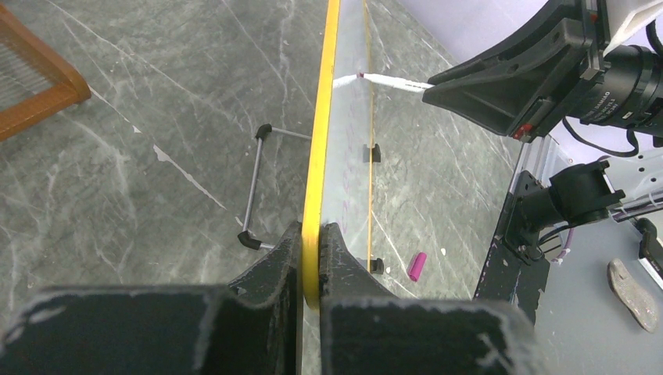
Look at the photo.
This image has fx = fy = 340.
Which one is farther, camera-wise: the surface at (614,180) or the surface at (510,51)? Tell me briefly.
Looks like the surface at (614,180).
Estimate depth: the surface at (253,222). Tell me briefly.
Its depth is about 14.4 inches.
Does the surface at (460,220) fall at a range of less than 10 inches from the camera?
No
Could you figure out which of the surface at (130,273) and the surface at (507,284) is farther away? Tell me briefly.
Farther: the surface at (507,284)
